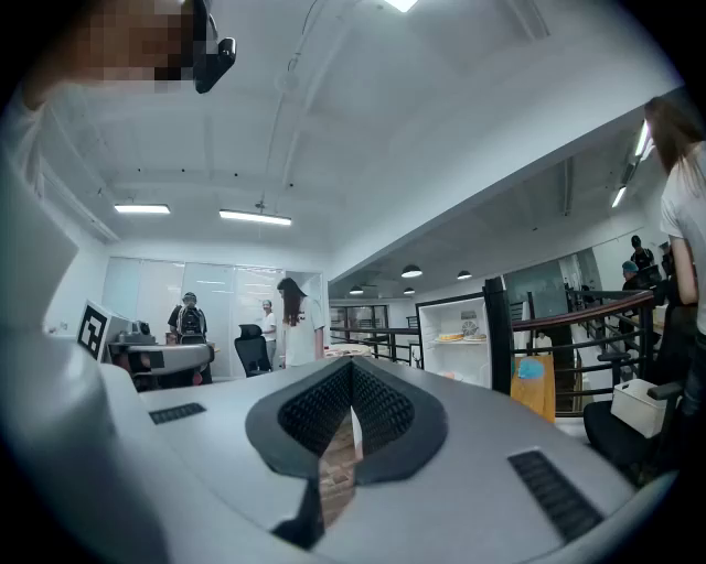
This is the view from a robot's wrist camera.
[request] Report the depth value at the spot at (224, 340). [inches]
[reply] 105.7
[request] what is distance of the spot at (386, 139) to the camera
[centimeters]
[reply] 218.9
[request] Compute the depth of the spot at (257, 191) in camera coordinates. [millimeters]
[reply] 2769
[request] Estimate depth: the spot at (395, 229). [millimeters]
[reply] 2219
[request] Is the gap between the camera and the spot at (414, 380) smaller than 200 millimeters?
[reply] yes
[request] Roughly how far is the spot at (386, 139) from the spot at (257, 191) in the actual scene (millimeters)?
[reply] 2514
